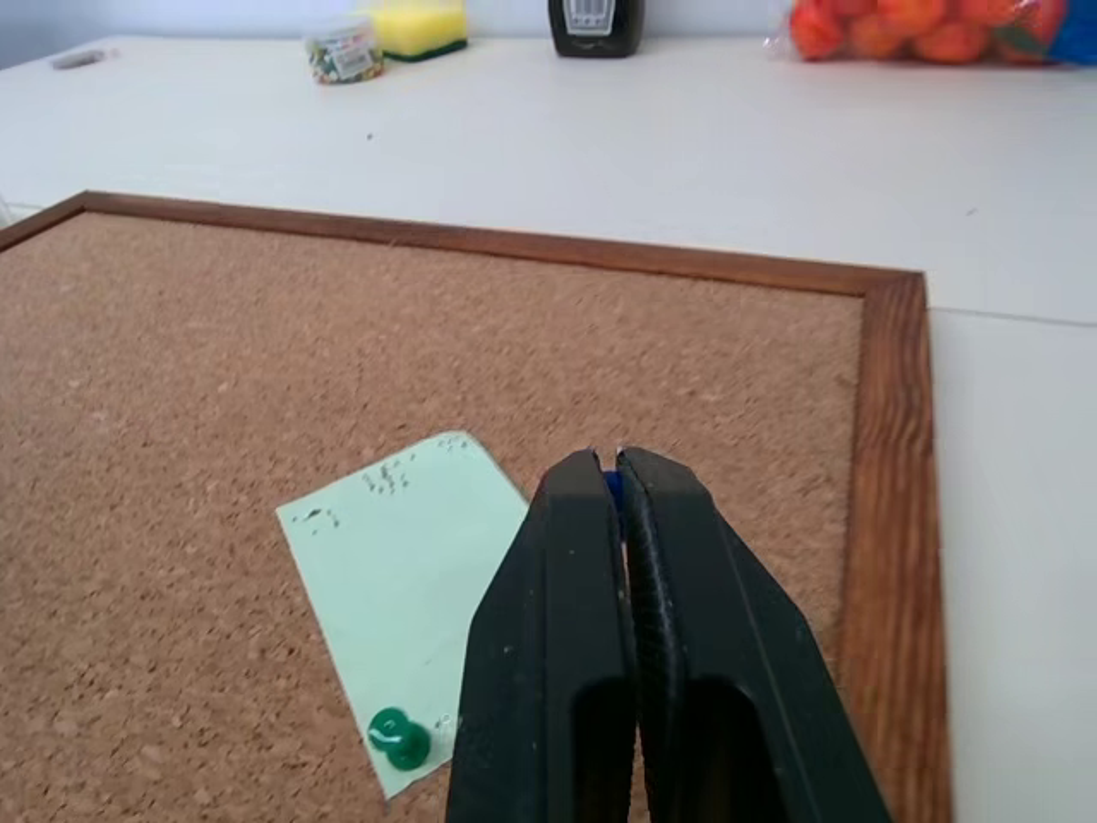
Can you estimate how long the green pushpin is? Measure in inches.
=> approximately 0.5 inches
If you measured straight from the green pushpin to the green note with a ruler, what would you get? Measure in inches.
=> approximately 1.5 inches
